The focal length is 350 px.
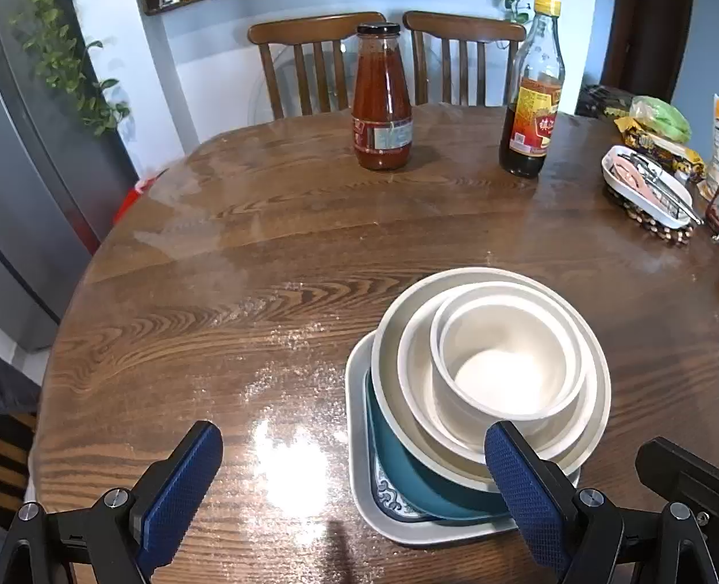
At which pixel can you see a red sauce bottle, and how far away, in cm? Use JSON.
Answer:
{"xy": [381, 99], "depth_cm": 34.9}

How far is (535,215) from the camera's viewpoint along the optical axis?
1.184 feet

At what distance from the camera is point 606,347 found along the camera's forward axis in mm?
250

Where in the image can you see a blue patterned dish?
(392, 492)

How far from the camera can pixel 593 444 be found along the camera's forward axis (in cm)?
13.9

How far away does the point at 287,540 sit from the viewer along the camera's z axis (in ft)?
0.579

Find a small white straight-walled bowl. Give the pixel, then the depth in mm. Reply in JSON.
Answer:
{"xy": [507, 375], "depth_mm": 205}

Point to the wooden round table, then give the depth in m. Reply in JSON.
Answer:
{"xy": [220, 289], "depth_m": 0.311}

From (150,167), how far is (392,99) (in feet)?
4.002

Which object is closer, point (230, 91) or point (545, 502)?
point (545, 502)

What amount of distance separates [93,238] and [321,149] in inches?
37.43

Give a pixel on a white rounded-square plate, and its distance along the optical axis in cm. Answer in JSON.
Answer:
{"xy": [364, 484], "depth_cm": 18.5}

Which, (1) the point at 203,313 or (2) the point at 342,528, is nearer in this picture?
(2) the point at 342,528

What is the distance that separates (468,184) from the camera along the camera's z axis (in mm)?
398

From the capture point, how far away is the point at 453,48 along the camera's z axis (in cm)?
99.4

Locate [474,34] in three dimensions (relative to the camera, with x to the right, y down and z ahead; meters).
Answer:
(0.384, -0.880, 0.917)

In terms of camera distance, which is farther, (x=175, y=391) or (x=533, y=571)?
(x=175, y=391)

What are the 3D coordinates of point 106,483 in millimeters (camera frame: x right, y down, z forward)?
(-199, 144, 194)

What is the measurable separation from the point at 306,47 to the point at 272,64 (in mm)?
124

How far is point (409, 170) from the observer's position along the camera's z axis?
0.419 meters

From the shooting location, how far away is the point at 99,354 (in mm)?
271

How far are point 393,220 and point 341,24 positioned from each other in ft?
3.126
